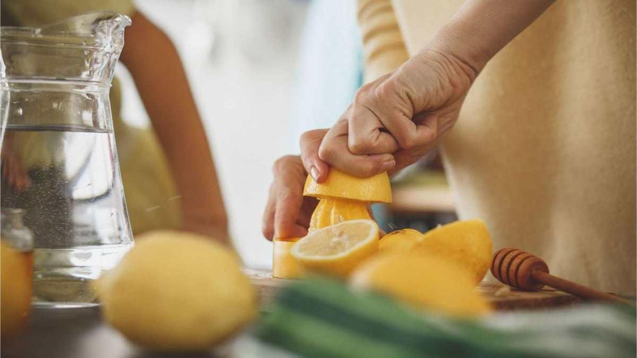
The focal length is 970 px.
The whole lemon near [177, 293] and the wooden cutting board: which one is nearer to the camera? whole lemon
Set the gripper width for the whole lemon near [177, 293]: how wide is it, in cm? 6.1
